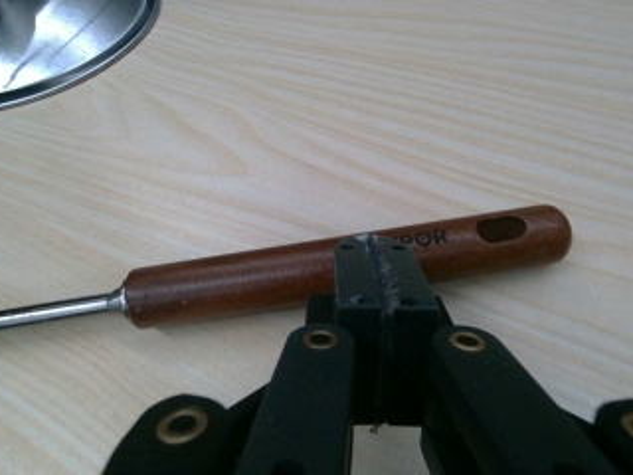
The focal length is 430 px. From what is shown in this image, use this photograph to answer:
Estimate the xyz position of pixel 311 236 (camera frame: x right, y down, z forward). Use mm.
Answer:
(-1, 0, 144)

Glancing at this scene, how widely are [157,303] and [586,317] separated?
12.1 cm

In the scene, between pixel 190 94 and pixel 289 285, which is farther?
pixel 190 94

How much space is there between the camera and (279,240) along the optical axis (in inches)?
5.68

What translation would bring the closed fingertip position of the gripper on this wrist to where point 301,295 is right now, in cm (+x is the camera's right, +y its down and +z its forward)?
(-1.5, 1.0, 0.9)

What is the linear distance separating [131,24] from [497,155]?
0.19 meters

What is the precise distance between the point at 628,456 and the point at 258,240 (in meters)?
0.11

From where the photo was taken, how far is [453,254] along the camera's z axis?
0.390 ft

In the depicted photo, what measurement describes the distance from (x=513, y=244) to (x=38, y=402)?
0.458ft

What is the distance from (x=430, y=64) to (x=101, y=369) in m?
0.17

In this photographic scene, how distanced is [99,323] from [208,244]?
0.04 meters

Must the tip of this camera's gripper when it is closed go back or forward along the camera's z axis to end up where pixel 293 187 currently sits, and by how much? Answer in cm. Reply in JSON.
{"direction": "forward", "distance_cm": 4.5}

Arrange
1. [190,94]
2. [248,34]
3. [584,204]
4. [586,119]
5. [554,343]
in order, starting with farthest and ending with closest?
[248,34] → [190,94] → [586,119] → [584,204] → [554,343]

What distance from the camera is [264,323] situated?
12.8 centimetres

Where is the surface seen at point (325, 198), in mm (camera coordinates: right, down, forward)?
(3, -14, 153)

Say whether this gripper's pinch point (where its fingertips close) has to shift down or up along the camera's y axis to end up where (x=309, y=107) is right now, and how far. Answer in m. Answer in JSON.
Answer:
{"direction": "up", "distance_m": 0.061}

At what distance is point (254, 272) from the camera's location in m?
0.12

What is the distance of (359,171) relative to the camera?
15.8cm

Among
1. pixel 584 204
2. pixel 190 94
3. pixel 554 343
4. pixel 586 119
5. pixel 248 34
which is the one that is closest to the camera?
pixel 554 343

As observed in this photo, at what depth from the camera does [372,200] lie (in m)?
0.15

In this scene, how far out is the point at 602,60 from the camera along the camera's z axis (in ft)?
0.60

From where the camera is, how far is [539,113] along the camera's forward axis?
0.17 metres

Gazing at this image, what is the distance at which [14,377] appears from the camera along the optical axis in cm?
12.5

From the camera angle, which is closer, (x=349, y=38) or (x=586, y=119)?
(x=586, y=119)

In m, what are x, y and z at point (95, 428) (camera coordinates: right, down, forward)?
(-0.059, 0.051, 0.115)

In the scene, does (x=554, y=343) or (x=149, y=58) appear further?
(x=149, y=58)

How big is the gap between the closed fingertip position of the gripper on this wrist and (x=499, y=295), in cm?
4.7
